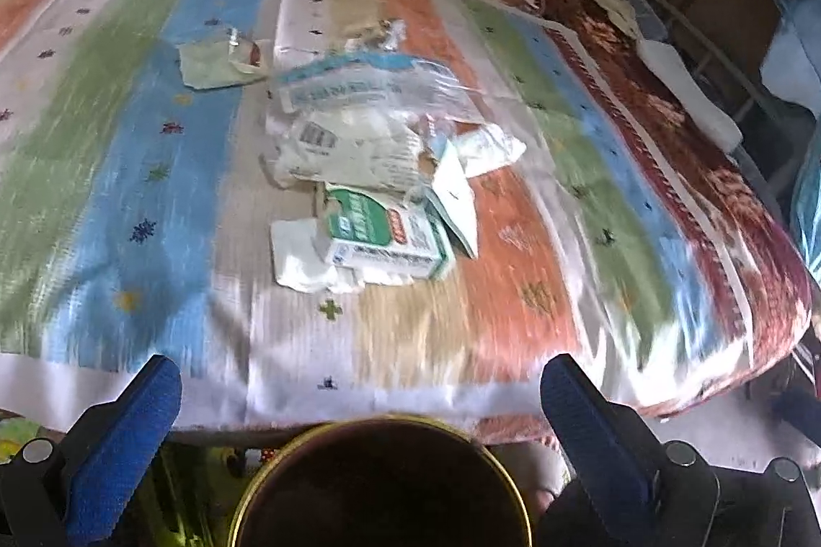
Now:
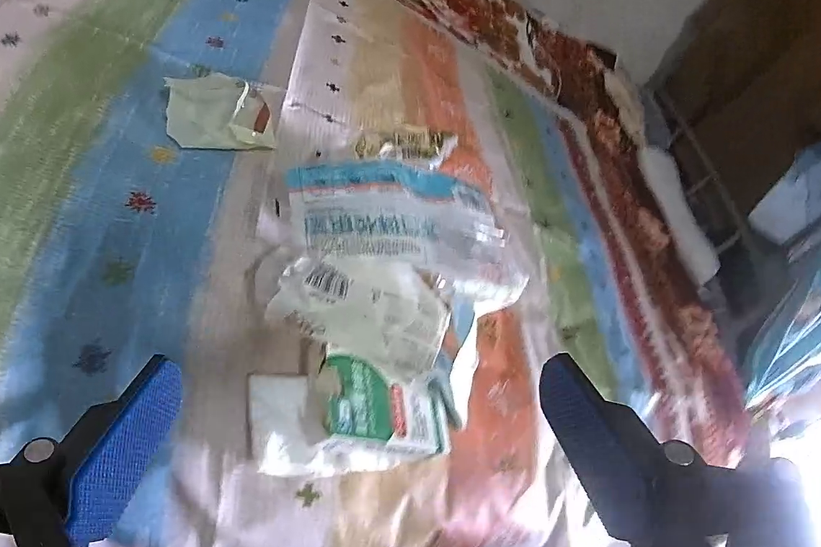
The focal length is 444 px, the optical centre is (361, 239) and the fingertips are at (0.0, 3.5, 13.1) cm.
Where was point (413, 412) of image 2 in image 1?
[412, 228]
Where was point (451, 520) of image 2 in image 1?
[481, 341]
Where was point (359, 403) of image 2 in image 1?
[357, 219]
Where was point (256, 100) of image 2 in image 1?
[246, 42]
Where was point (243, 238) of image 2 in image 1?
[256, 136]
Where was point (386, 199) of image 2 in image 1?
[354, 73]
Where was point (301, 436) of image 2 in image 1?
[316, 257]
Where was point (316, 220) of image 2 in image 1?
[299, 95]
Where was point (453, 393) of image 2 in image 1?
[452, 217]
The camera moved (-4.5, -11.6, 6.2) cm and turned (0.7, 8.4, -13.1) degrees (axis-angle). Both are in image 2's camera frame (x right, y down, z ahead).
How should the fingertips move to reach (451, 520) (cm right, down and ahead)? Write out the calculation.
In image 1: (481, 341)
Lens distortion: too large to triangulate
Depth ≈ 28.3 cm
Right of the camera ≈ 6.8 cm
Down from the camera ≈ 21.4 cm
From the fingertips = (right, down, depth) - fingertips = (6.8, 21.4, 28.3) - (0.0, 3.5, 13.1) = (6.8, 17.9, 15.2) cm
Is that point where the fingertips would close? no
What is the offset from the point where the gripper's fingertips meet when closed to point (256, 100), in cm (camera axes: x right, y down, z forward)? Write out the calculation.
In image 1: (246, 42)
Lens distortion: too large to triangulate
Depth ≈ 33.5 cm
Right of the camera ≈ -8.4 cm
Down from the camera ≈ -11.1 cm
From the fingertips = (right, down, depth) - fingertips = (-8.4, -11.1, 33.5) - (0.0, 3.5, 13.1) = (-8.4, -14.6, 20.4) cm
Is that point where the fingertips would close? no
